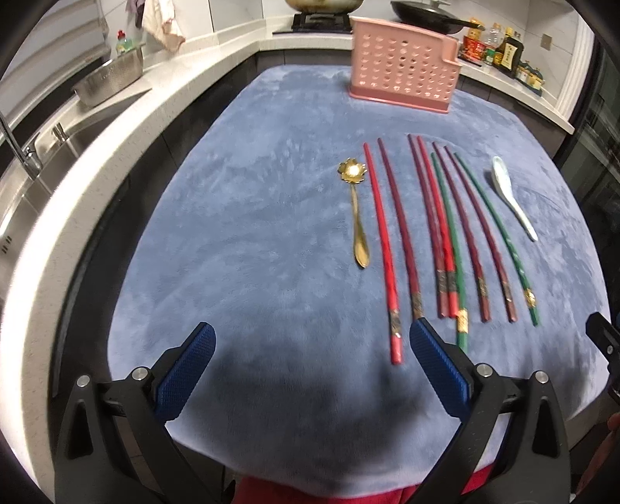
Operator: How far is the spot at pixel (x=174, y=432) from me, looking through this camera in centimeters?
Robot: 12.4 centimeters
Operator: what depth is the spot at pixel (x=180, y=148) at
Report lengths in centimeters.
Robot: 34.8 centimeters
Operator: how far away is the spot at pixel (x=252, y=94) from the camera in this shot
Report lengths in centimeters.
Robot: 35.4 centimeters
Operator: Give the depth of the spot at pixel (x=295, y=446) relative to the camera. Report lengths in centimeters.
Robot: 12.3 centimeters
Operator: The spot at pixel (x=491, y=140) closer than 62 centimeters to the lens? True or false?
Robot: true
